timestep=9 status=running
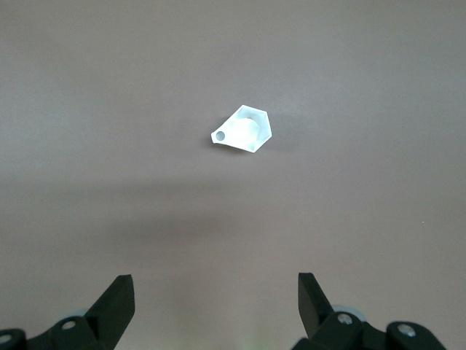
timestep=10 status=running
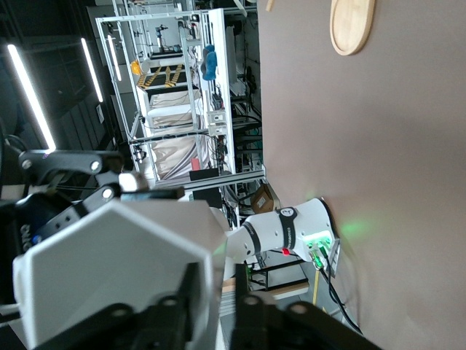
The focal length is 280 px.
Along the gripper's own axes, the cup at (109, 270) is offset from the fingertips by 5.6 centimeters to the left, 1.1 centimeters up and 1.3 centimeters back.
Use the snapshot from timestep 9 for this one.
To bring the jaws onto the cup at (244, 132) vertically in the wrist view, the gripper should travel 9.9 centimeters up.
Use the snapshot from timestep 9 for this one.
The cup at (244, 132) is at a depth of 55.3 centimeters.
